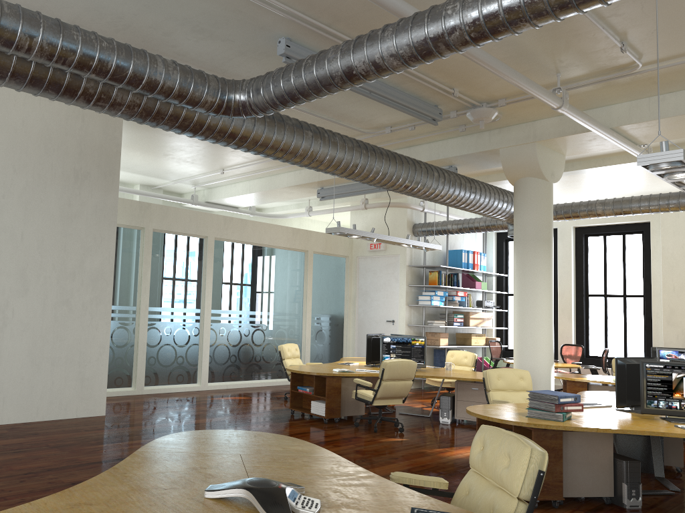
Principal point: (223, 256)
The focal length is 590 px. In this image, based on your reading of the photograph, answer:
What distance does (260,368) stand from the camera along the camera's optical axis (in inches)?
499

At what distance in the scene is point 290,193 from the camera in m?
12.7

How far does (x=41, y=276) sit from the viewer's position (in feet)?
26.4

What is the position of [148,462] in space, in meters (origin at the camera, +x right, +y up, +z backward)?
(-0.42, -1.15, -3.30)

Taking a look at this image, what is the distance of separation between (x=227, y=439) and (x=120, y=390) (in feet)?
22.6

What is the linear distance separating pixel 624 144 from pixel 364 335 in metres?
7.44

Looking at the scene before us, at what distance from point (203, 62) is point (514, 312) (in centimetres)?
574

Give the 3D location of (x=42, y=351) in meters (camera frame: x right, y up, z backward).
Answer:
(-2.45, -1.28, -8.00)

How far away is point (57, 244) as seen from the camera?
8.20 meters

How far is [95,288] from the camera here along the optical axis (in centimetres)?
854

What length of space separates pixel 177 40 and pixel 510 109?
463 cm

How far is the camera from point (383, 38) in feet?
13.7

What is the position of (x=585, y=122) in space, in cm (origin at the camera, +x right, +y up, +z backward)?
(433, 161, -710)

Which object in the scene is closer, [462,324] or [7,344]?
[7,344]

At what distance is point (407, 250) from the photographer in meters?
13.5

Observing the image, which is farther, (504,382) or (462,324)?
(462,324)

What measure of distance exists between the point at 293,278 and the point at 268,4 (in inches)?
335

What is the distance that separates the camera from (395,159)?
305 inches

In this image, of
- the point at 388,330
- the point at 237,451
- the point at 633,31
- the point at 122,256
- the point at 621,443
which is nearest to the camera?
the point at 237,451

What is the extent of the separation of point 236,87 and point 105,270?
13.7 ft

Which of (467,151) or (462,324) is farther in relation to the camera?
(462,324)

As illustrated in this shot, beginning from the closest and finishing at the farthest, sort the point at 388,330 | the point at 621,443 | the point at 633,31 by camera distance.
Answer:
1. the point at 633,31
2. the point at 621,443
3. the point at 388,330

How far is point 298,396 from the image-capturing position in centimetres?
943
